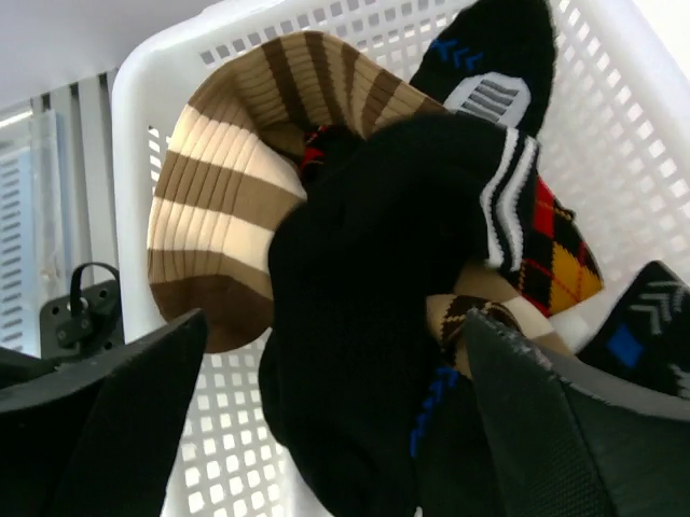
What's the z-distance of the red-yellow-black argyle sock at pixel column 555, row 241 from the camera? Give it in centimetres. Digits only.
23.2
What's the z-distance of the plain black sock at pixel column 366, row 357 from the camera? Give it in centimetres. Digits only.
20.8
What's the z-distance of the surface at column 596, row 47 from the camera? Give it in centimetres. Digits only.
20.6
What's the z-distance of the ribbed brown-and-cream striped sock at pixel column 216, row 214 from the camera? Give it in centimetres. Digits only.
21.4
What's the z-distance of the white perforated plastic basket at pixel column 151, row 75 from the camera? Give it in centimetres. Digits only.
24.4
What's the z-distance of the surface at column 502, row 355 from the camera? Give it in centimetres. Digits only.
11.3
